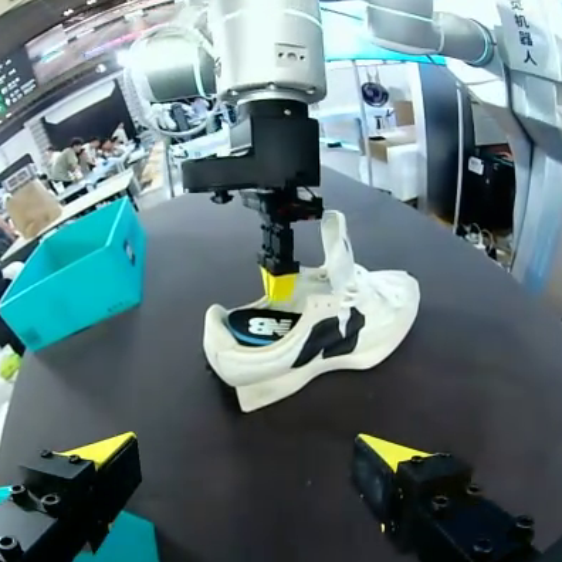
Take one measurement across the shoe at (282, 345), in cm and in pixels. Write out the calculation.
True size ≈ 20.4 cm
Endpoints: (232, 387), (370, 273)
Size in the image = √((370 - 232)² + (387 - 273)²) = 179 px
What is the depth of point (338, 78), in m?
3.026
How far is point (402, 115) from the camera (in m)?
2.039
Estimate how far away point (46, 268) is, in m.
0.705
